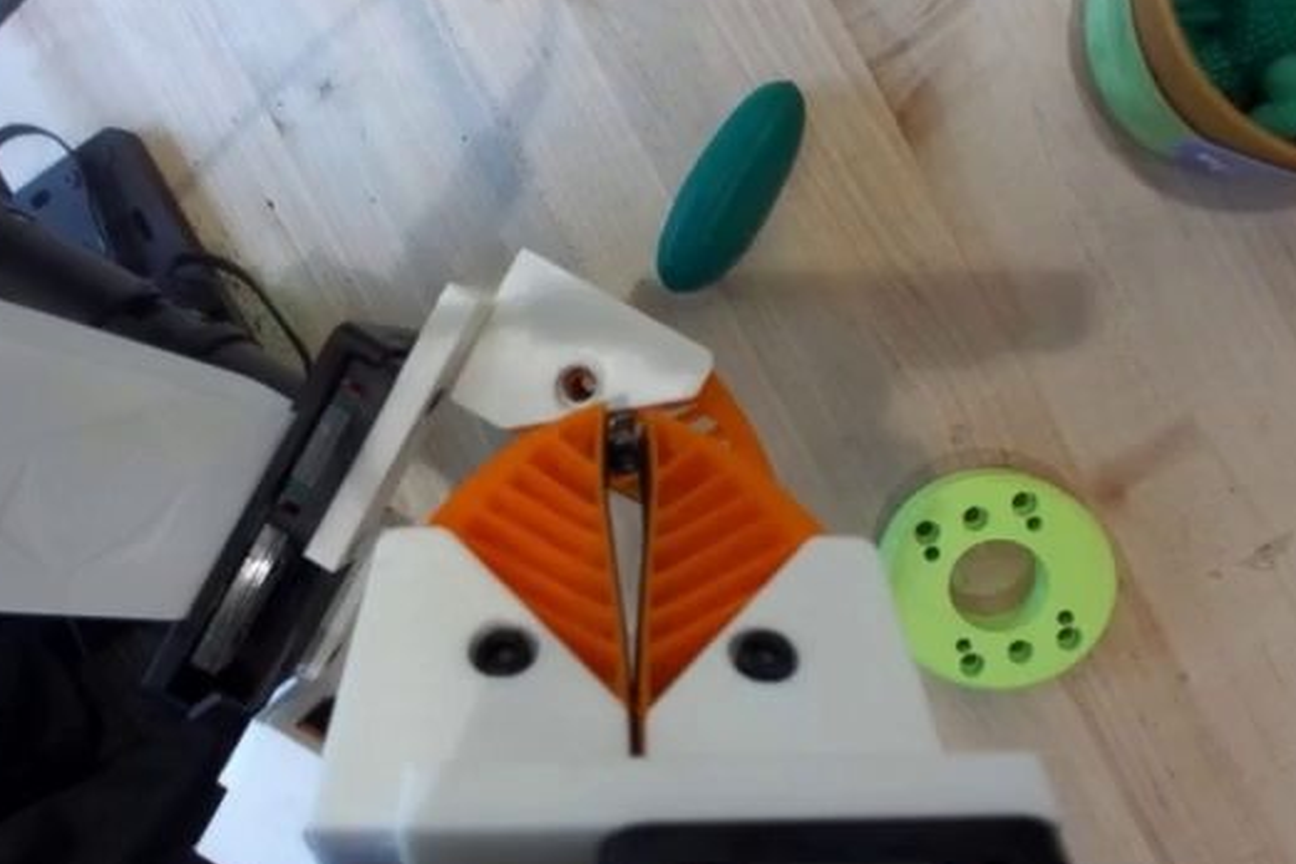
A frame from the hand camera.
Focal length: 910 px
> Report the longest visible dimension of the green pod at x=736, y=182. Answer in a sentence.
At full length, the green pod at x=736, y=182 measures close to 3.5 inches.
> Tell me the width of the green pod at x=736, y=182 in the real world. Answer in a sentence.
The green pod at x=736, y=182 is approximately 1.3 inches in width.
